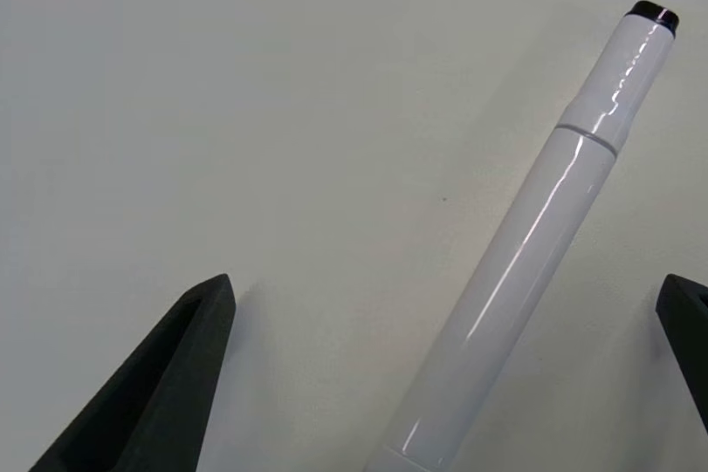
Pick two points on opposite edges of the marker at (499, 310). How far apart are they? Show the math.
Real size ≈ 1.7 cm
Endpoints: (464, 292), (524, 324)
Apparent size = sqrt((524 - 464)^2 + (324 - 292)^2) = 68 px
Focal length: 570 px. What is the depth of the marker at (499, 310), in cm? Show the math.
Distance = focal length * real size / apparent size = 570 * 1.7 / 68 = 14.2 cm
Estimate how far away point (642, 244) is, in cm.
13.7
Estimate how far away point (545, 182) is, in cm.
13.7
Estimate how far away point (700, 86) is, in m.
0.141
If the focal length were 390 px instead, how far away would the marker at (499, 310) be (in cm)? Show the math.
Distance = focal length * real size / apparent size = 390 * 1.7 / 68 = 9.8 cm
